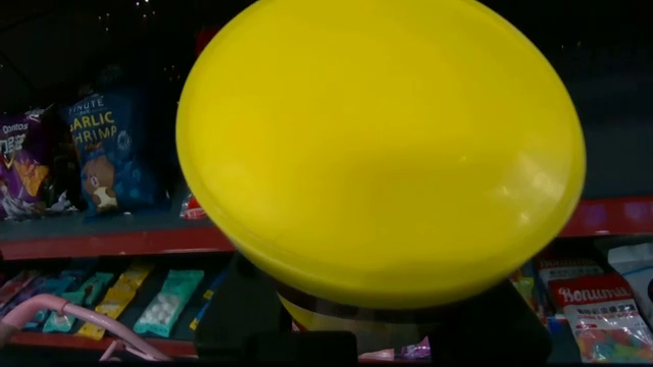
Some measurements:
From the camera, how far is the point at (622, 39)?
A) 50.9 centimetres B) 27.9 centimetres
A
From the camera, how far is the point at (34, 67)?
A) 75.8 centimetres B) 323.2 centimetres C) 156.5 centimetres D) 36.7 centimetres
A
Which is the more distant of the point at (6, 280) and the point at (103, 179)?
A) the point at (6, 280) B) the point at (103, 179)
A
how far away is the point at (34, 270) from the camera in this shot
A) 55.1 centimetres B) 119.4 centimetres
B
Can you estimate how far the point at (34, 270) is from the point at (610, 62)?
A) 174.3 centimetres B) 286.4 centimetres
A
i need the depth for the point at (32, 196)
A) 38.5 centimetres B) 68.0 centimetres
B
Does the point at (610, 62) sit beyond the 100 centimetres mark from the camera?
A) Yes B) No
B
